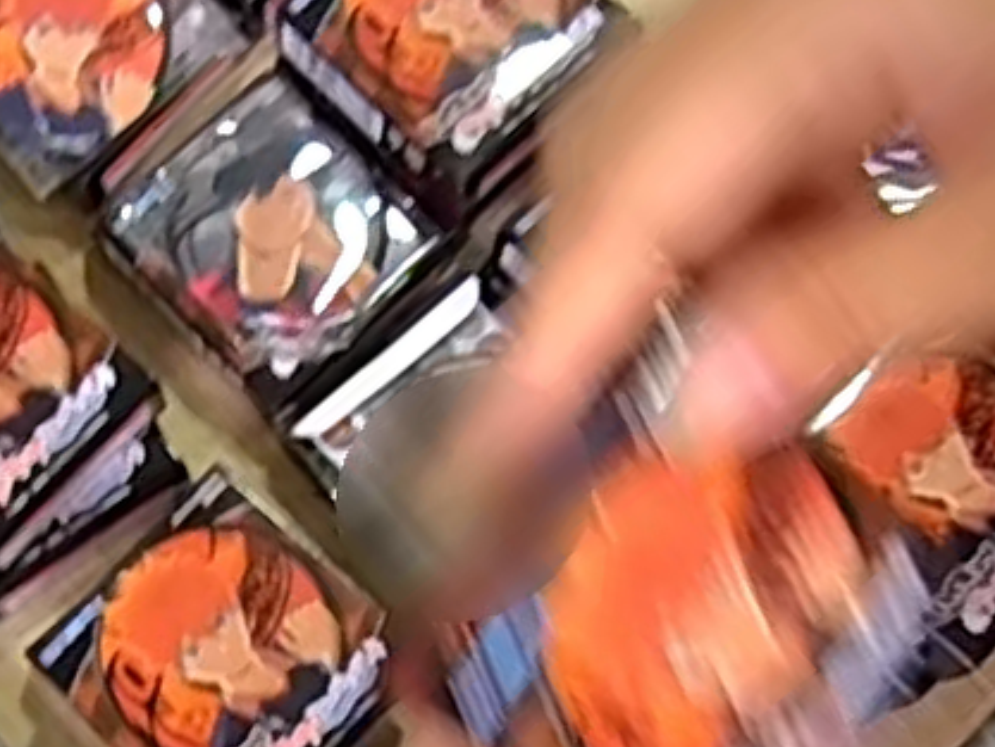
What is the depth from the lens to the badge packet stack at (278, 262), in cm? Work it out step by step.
Edge pixels: (158, 125), (376, 348)
True span parallel to the image plane ≈ 8.4 cm
Apparent span = √((376 - 158)² + (348 - 125)²) = 312 px
Focal length ≈ 1390 px
Depth = focal length · true span / apparent span = 1390 · 8.4 / 312 = 37.4 cm
